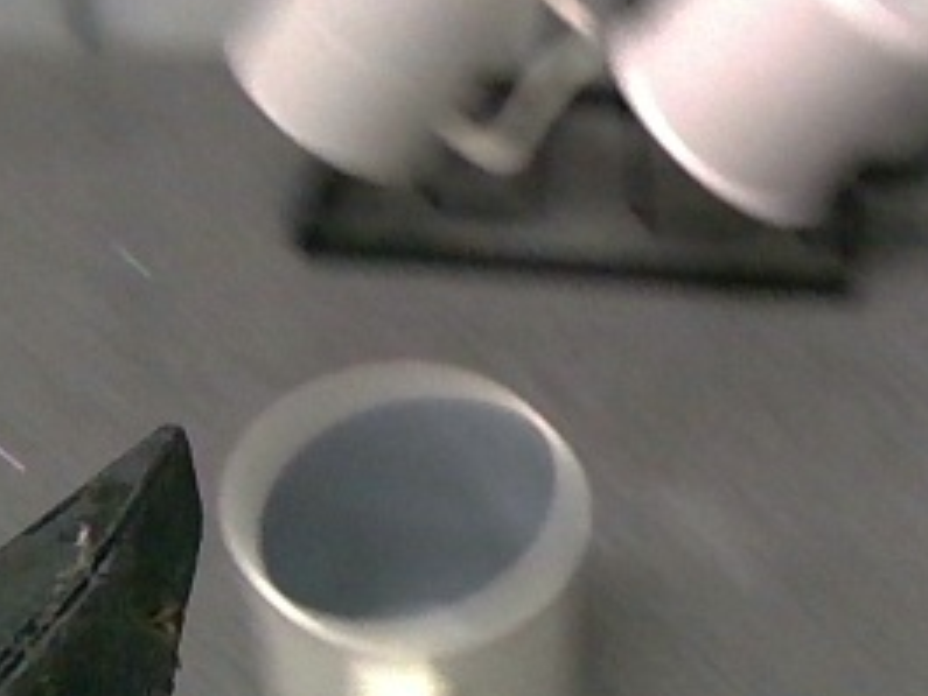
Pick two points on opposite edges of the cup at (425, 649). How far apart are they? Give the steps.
Actual size ≈ 7.6 cm
Edge pixels: (268, 692), (576, 609)
Apparent size = √((576 - 268)² + (692 - 609)²) = 319 px
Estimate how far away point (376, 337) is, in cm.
52.0
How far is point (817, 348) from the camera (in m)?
0.525
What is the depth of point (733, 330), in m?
0.533
